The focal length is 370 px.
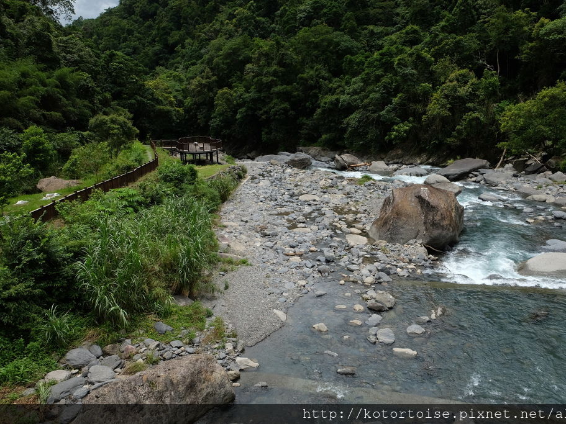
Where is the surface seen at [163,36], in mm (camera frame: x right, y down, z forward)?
(-23349, -34318, 72056)

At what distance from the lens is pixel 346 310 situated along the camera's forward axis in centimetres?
963

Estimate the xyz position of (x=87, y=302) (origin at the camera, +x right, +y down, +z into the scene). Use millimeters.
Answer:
(-4460, 2068, 8410)

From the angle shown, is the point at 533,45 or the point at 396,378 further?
the point at 533,45

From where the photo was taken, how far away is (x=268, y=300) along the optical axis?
1010cm

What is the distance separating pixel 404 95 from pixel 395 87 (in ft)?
4.56

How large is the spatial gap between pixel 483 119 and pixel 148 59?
62425mm

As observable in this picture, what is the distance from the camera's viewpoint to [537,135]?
874 inches

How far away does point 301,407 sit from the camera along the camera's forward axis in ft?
21.4

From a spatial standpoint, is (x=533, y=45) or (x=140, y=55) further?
(x=140, y=55)

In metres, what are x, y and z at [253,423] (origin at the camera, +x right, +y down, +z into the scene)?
(-0.49, 3.58, 6.20)

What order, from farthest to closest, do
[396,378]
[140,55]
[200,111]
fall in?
[140,55], [200,111], [396,378]

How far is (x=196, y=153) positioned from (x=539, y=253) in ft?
71.9

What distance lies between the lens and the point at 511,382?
688 cm

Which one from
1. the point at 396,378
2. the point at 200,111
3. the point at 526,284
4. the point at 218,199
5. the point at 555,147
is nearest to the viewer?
the point at 396,378

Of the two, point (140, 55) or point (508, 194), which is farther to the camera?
point (140, 55)

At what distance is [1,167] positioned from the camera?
12151 millimetres

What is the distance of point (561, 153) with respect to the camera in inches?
872

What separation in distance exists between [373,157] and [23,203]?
2759cm

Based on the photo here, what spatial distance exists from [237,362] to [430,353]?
163 inches

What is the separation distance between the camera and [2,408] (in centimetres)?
580

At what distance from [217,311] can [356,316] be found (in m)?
3.57

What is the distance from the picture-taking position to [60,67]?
30457 mm
